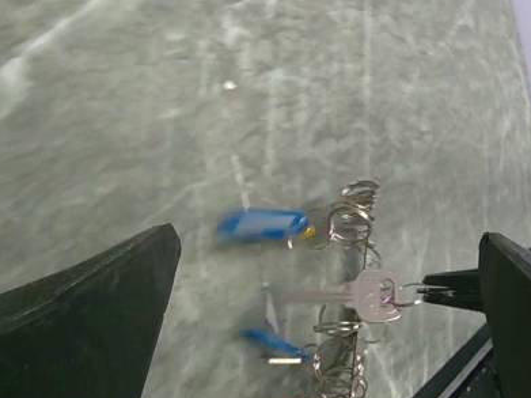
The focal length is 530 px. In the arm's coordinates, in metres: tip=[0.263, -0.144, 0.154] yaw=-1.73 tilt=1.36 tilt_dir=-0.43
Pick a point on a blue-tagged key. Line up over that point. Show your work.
Blue-tagged key: at (253, 224)
Where the gripper would land: (83, 282)
Offset right in the image ≈ 0.091 m
Offset up in the image ≈ 0.045 m
Image right, in the arm's axes = (cos(yaw), sin(yaw)) = (cos(-1.73), sin(-1.73)) = (-0.159, -0.987)
Image up, in the arm's axes = (-sin(yaw), cos(yaw)) = (0.987, -0.159)
Move = offset right × image right + offset up × image up = 0.091 × (-0.159, -0.987) + 0.045 × (0.987, -0.159) = (0.030, -0.097) m
Target = tip + move = (0.263, -0.144) + (0.030, -0.097) = (0.293, -0.241) m
Distance to move = √(0.030² + (-0.097)²) = 0.102 m
Lined up before the move (within 0.02 m)? 0.102 ≥ 0.02, so no
